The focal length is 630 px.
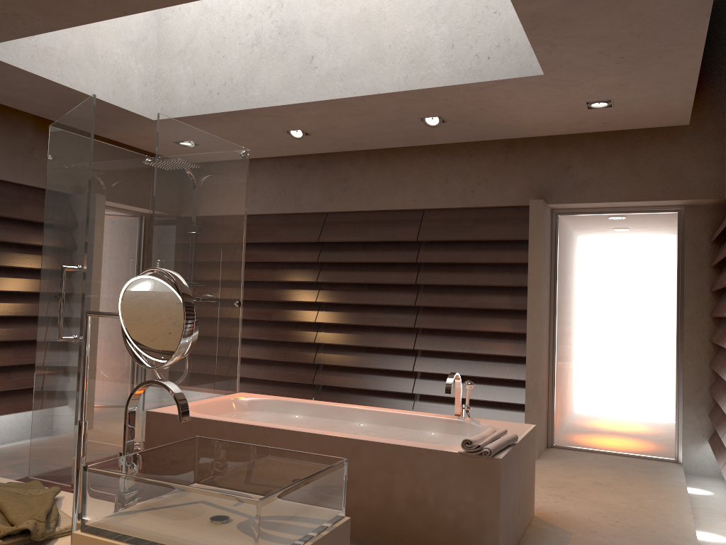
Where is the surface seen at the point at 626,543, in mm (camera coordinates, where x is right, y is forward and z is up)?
(1308, 3122, -1347)

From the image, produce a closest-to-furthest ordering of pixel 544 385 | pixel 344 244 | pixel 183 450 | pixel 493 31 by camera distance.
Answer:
pixel 183 450 → pixel 493 31 → pixel 544 385 → pixel 344 244

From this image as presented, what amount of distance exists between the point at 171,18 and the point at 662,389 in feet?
15.7

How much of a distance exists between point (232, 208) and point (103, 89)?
127 centimetres

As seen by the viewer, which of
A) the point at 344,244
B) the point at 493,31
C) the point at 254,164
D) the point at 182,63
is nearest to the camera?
the point at 493,31

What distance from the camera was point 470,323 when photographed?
17.3 ft

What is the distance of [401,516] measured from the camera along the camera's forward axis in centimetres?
288

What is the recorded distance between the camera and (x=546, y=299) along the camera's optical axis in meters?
5.11

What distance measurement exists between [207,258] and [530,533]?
8.13 feet

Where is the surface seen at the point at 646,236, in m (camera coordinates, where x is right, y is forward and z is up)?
(2.28, 5.06, 0.29)

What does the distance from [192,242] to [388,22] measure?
6.20 ft

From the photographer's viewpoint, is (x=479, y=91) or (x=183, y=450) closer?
(x=183, y=450)

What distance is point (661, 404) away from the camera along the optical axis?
16.2 feet

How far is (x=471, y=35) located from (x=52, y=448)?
3.43m

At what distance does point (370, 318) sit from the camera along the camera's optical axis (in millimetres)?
5661

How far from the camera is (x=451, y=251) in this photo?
5.40 m

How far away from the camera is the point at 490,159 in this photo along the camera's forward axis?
17.5 feet

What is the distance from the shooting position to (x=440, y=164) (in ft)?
18.1

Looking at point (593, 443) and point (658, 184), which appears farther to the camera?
point (593, 443)

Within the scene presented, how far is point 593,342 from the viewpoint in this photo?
518cm

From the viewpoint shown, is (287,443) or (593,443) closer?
(287,443)

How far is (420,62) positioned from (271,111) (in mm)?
1188

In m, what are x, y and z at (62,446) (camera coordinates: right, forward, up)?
(-1.62, 3.39, -0.94)
